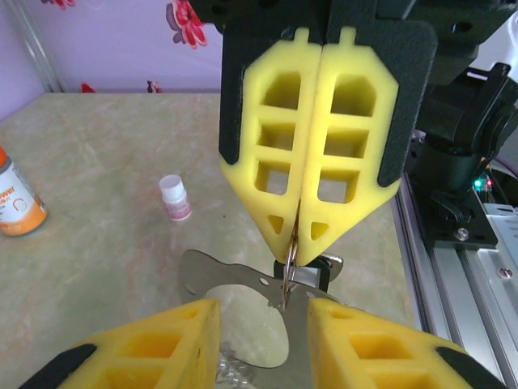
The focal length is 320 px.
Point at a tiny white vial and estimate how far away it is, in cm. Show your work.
Pixel: (175, 198)
Edges: (168, 175), (181, 220)
Size in pixels = √((181 - 168)² + (220 - 175)²) = 47 px
Actual size ≈ 5.7 cm
Distance = focal length × actual size / size in pixels = 320 × 5.7 / 47 = 38.8 cm
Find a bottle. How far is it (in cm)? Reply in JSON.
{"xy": [24, 212], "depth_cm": 36.9}
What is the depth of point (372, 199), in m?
0.087
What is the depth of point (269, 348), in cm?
26.5
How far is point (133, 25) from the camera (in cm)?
64.6
